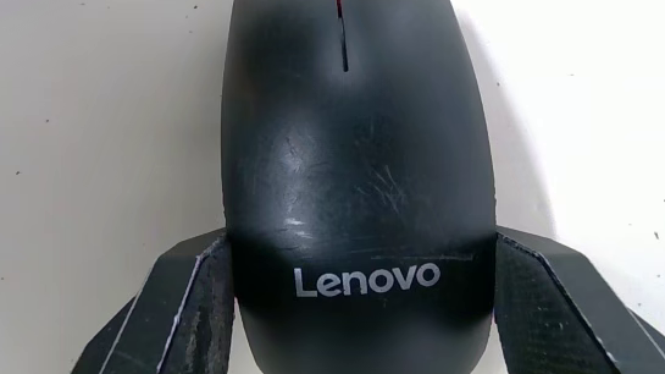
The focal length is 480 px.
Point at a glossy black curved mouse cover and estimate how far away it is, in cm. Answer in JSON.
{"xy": [359, 176], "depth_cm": 8.6}
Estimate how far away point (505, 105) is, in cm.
12.9
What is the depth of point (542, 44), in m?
0.133
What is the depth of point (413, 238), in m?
0.083
